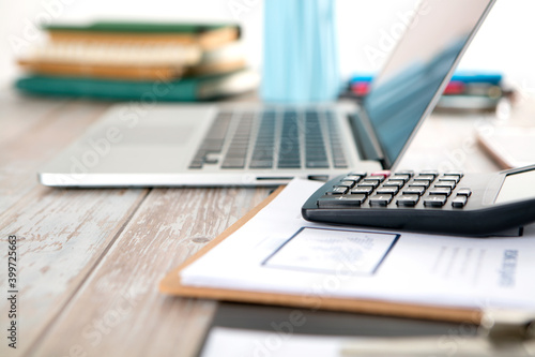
Which object lies further away from the lens, the green book at (141, 87) or the laptop trackpad? Answer: the green book
Estimate depth: the stack of book at (139, 62). Answer in inches. Round it. Answer: around 40 in
Sanity check: how long is the calculator keypad really? Answer in inches. Round it. Answer: around 4 in
Give me a length estimate for the stack of book at (139, 62). Answer in inches. Round it. Answer: around 10 in
